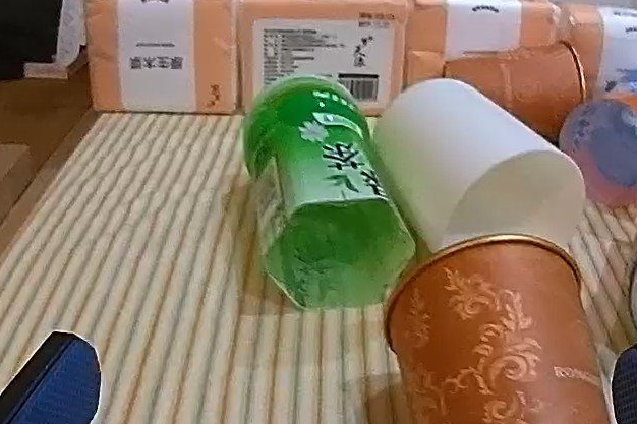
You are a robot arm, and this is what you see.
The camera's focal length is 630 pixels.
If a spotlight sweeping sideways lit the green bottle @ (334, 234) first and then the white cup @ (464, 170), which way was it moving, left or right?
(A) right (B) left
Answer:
A
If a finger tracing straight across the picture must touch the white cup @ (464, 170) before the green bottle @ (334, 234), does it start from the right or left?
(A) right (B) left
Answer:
A
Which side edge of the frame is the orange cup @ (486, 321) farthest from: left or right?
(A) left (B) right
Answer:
A
